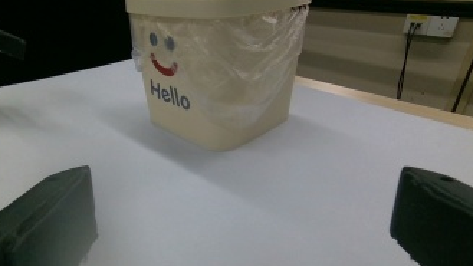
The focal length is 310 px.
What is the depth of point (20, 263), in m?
0.06
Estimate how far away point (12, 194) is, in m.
0.27
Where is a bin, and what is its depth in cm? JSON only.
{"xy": [217, 33], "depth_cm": 26.4}
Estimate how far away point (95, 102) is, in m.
0.46
